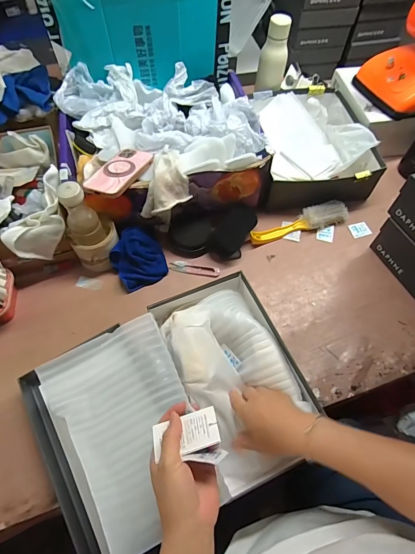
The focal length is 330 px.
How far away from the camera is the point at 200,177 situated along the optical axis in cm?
63.5

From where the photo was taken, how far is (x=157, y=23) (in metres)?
0.638

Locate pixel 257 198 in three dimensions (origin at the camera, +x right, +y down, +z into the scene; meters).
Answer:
(0.109, -0.173, 0.728)

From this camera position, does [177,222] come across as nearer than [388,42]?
Yes

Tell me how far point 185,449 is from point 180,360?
14.5 cm

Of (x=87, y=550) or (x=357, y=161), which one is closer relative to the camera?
(x=87, y=550)

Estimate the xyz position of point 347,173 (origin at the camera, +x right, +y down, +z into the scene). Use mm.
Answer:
(335, -247, 791)

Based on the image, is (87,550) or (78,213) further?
(78,213)

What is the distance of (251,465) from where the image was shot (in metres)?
0.482

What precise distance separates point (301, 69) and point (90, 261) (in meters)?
0.803

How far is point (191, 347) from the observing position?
0.509 m

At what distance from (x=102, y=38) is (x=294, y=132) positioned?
47.2 centimetres

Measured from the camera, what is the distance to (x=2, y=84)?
686 millimetres

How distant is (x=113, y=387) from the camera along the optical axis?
1.605 feet

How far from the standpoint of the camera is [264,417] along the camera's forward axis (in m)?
0.434

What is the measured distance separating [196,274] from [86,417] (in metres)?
0.324

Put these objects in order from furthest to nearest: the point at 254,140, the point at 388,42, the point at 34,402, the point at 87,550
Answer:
the point at 388,42, the point at 254,140, the point at 34,402, the point at 87,550

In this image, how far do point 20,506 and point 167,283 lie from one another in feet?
1.348

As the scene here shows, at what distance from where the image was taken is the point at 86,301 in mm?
656

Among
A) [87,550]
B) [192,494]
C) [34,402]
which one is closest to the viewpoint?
[192,494]

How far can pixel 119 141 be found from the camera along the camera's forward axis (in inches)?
26.29

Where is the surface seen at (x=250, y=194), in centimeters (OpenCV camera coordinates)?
(9.2, -17.7, 70.8)

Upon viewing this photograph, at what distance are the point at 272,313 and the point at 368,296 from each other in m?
0.204
